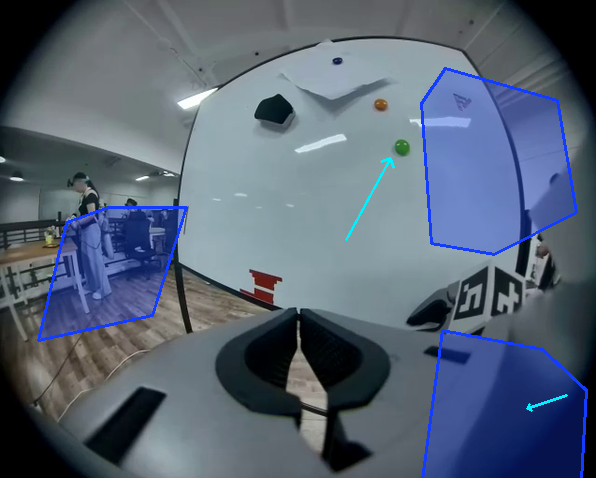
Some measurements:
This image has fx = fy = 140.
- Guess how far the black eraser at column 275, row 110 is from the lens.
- Approximately 11.3 inches.
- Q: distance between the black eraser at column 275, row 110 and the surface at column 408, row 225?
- Approximately 16.2 inches.
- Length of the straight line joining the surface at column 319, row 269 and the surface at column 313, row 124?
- Approximately 13.6 inches.
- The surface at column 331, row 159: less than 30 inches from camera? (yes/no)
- Yes.
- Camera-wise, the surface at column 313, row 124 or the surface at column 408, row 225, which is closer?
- The surface at column 408, row 225.
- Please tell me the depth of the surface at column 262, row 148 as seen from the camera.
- Approximately 13.7 inches.
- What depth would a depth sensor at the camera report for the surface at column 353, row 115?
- Approximately 9.9 inches.
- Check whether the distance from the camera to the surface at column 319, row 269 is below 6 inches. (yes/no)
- No.
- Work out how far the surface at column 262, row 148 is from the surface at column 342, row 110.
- Approximately 8.9 inches.
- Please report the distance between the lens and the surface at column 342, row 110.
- Approximately 10.2 inches.
